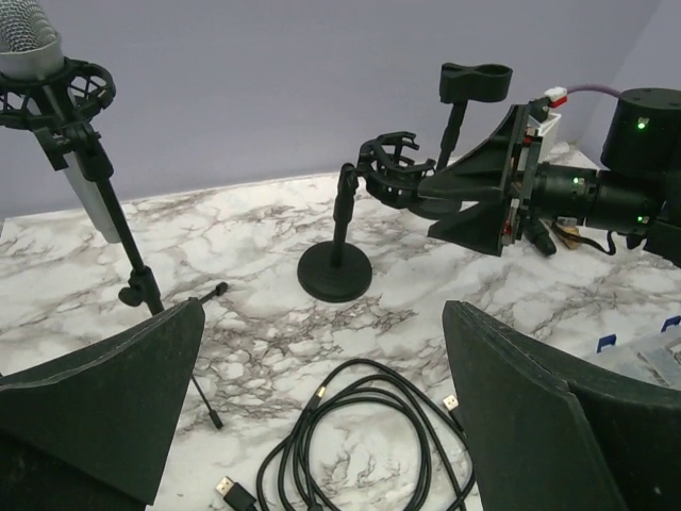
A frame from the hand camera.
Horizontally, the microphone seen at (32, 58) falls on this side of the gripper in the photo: left
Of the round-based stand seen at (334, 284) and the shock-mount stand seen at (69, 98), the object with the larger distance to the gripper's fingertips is the round-based stand.
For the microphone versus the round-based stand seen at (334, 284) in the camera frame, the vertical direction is up.
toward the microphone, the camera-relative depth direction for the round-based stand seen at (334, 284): closer
